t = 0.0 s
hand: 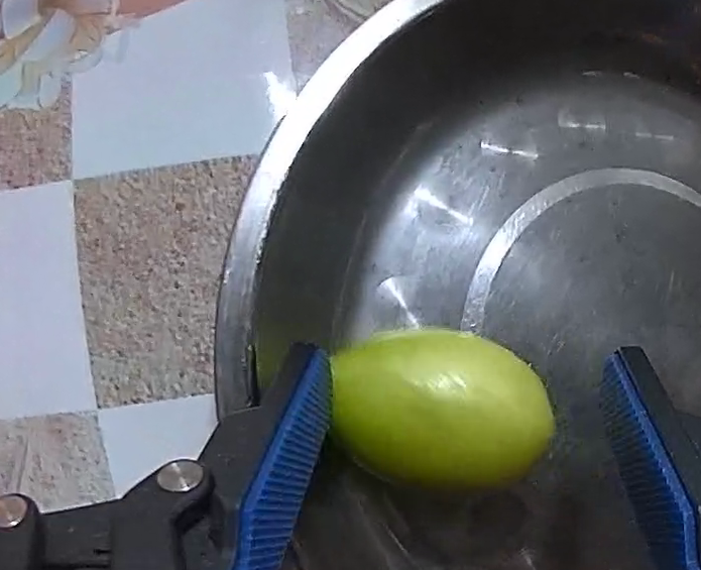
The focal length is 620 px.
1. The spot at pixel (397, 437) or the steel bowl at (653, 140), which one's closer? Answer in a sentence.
Of the spot at pixel (397, 437) and the steel bowl at (653, 140), the one nearer the lens is the spot at pixel (397, 437).
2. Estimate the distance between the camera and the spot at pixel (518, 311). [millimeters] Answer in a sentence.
The distance between the lens and the spot at pixel (518, 311) is 167 mm.
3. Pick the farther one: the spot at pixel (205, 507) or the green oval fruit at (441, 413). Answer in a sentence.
Of the two, the spot at pixel (205, 507) and the green oval fruit at (441, 413), the farther is the green oval fruit at (441, 413).
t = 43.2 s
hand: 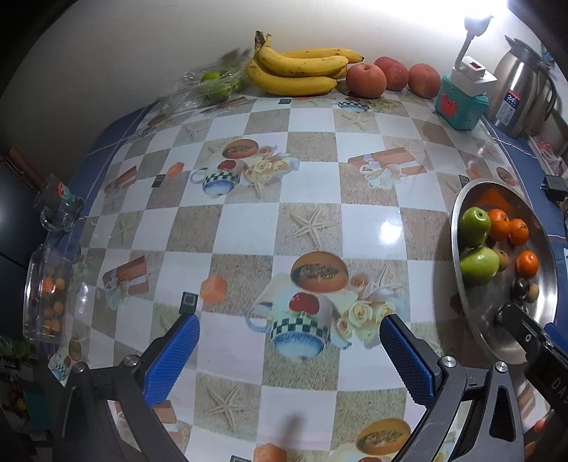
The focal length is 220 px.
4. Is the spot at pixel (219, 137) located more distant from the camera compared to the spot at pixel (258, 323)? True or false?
True.
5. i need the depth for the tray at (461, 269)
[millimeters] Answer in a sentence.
The tray at (461, 269) sits 164 mm from the camera.
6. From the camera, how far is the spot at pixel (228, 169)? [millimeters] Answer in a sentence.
The spot at pixel (228, 169) appears at a camera distance of 265 mm.
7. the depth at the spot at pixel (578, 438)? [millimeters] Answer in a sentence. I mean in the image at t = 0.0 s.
The spot at pixel (578, 438) sits 163 mm from the camera.
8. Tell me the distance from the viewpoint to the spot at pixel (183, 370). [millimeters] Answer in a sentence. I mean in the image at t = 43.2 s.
The distance from the camera to the spot at pixel (183, 370) comes out to 178 mm.
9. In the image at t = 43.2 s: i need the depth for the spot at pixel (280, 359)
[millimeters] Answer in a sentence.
The camera is separated from the spot at pixel (280, 359) by 175 mm.
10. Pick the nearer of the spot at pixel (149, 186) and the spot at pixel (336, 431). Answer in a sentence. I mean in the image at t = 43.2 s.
Weighing the spot at pixel (149, 186) against the spot at pixel (336, 431) for camera distance, the nearer is the spot at pixel (336, 431).
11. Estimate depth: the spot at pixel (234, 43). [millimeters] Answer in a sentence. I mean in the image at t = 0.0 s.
Along the camera's viewing axis, the spot at pixel (234, 43) is 170 mm out.
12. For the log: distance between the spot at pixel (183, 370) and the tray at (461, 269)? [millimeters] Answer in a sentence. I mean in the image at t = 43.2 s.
As the crow flies, the spot at pixel (183, 370) to the tray at (461, 269) is 295 mm.
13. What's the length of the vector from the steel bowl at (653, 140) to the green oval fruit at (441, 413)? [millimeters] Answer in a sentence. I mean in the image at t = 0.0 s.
The distance separating the steel bowl at (653, 140) and the green oval fruit at (441, 413) is roughly 122 mm.
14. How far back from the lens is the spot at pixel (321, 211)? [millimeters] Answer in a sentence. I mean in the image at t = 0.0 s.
The spot at pixel (321, 211) has a depth from the camera of 144 mm.
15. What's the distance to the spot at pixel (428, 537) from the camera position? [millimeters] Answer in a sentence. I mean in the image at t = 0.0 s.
From where the picture was taken, the spot at pixel (428, 537) is about 154 mm away.
